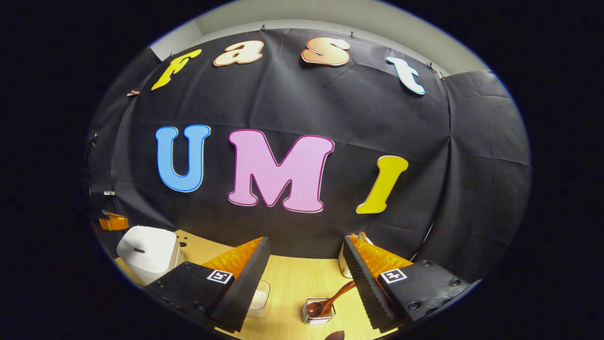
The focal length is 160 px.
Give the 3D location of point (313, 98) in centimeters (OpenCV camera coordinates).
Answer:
(3.6, -30.5, 47.3)

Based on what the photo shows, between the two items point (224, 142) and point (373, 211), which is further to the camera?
point (373, 211)

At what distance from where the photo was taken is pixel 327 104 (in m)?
0.482

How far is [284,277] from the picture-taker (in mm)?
483

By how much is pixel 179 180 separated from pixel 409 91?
1.114m

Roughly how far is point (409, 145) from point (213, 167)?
0.807 metres

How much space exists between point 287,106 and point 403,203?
0.681 m

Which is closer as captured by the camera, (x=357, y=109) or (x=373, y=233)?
(x=357, y=109)

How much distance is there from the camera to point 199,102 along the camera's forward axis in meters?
0.423

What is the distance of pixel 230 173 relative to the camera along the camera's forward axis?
1.638ft

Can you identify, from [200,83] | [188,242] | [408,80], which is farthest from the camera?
[188,242]

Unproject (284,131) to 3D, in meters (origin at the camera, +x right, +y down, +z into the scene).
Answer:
(-0.061, -0.160, 0.484)

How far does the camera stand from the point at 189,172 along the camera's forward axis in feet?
1.551

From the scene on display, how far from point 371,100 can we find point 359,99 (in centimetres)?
5.4

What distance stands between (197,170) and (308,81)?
56.3 centimetres

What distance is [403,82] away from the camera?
46.0 cm

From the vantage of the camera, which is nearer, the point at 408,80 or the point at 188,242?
the point at 408,80

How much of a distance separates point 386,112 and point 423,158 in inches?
12.27

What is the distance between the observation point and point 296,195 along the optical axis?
534 mm

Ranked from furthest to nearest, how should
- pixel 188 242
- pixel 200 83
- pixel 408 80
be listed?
pixel 188 242 → pixel 408 80 → pixel 200 83

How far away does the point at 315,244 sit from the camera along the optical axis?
623 millimetres

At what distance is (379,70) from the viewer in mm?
454

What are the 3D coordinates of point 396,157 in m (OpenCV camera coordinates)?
(0.385, -0.078, 0.532)
